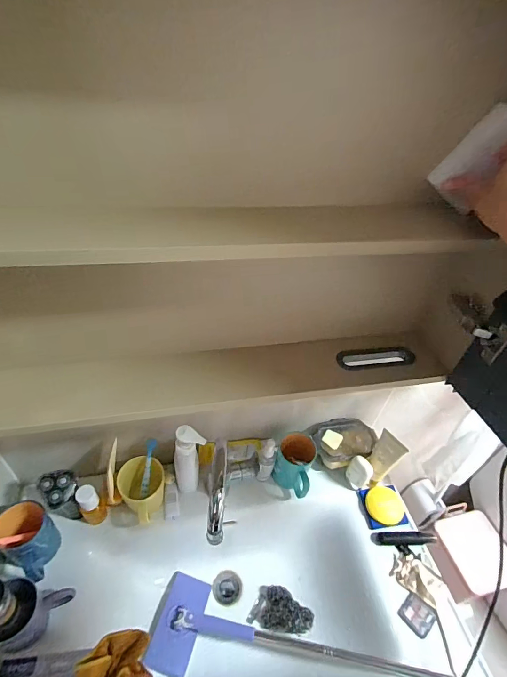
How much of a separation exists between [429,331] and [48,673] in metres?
0.817

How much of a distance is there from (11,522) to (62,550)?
10.7 cm

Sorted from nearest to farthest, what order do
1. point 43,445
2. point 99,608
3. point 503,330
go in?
point 503,330
point 99,608
point 43,445

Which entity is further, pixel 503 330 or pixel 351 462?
pixel 351 462

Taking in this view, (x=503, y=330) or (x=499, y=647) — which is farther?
(x=499, y=647)

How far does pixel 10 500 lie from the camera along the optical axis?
0.676 meters

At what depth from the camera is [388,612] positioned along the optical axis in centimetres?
66.7

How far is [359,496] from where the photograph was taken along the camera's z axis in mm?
804

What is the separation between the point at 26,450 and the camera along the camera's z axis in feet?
2.415

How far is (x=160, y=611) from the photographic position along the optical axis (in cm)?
72.0

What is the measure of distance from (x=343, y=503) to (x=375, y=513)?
0.068 m

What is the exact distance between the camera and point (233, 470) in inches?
29.66

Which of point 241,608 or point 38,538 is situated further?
point 241,608

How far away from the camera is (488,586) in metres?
1.235

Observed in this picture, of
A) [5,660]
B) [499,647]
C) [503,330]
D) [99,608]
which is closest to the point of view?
[503,330]

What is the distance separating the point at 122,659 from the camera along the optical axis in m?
0.418

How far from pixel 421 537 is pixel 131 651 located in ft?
1.904

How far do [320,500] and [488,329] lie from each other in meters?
0.523

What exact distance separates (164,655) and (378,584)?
1.376 ft

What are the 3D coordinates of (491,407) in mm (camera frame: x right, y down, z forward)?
(341, 99, 519)

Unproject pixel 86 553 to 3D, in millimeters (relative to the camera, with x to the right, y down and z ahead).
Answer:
(-313, 404, 680)

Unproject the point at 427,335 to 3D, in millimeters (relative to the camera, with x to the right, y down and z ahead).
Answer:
(302, -4, 628)

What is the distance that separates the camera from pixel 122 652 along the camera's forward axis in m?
0.424
